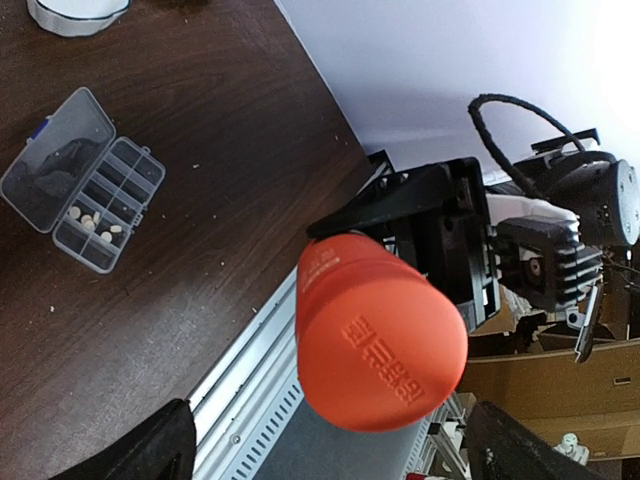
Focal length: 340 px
Wrist camera up/down from the gripper axis toward the orange bottle: Up
the orange bottle sideways correction: 1.3 cm to the right
fingertip advance needed to reach the orange bottle: 0.8 cm
